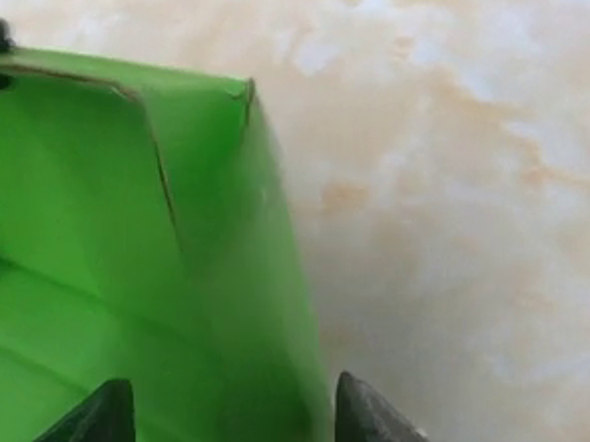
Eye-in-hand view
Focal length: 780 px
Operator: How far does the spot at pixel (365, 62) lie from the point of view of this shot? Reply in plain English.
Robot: Approximately 27 centimetres.
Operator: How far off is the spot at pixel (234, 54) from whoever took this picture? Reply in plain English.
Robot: Somewhere near 29 centimetres.
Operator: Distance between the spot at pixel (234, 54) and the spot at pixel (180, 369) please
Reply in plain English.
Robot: Somewhere around 14 centimetres.
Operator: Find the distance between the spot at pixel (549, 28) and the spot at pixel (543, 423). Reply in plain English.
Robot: approx 13 centimetres
